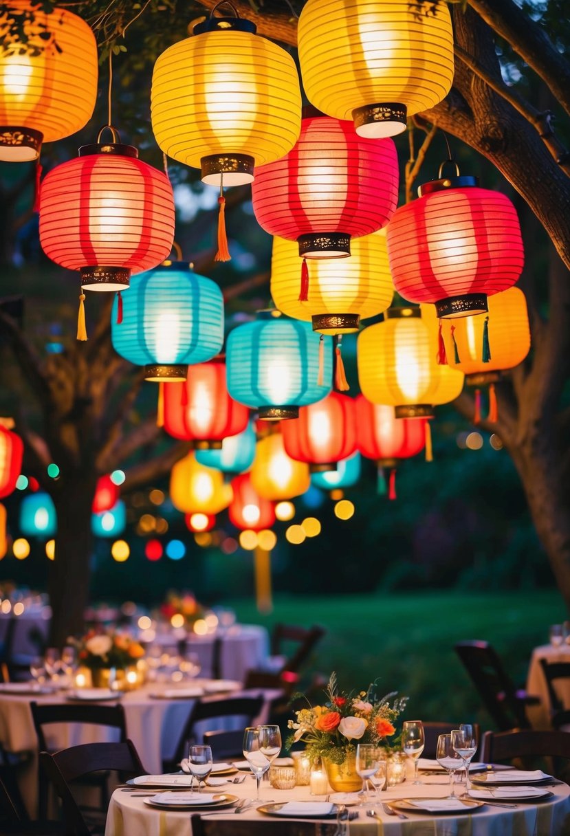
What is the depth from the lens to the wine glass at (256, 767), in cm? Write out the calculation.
Opposite edges: (248, 727), (257, 798)
Actual size across the view: about 23.3 cm
Apparent size = sqrt((257 - 248)^2 + (798 - 727)^2) = 72 px
Focal length: about 1040 px
Distance from the camera = focal length * actual size / apparent size = 1040 * 23.3 / 72 = 336.6 cm
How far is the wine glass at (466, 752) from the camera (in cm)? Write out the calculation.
Opposite edges: (460, 725), (470, 786)
Actual size across the view: about 20.2 cm
Apparent size = sqrt((470 - 460)^2 + (786 - 725)^2) = 62 px
Distance from the camera = focal length * actual size / apparent size = 1040 * 20.2 / 62 = 338.8 cm
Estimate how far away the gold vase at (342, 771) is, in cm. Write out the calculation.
Opposite edges: (347, 754), (357, 792)
Actual size across the view: about 13.3 cm
Apparent size = sqrt((357 - 347)^2 + (792 - 754)^2) = 39 px
Distance from the camera = focal length * actual size / apparent size = 1040 * 13.3 / 39 = 354.7 cm
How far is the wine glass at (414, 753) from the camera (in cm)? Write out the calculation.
Opposite edges: (414, 720), (414, 783)
Actual size across the view: about 21.4 cm
Apparent size = 783 - 720 = 63 px
Distance from the camera = focal length * actual size / apparent size = 1040 * 21.4 / 63 = 353.3 cm
